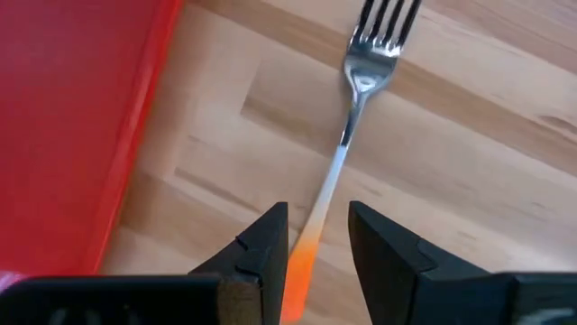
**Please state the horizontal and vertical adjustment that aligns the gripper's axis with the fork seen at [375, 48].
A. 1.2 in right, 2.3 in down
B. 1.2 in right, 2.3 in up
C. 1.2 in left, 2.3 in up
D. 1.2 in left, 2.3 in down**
B

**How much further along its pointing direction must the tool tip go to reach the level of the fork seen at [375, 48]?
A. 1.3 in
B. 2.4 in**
B

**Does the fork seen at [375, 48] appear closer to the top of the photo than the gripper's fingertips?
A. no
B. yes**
B

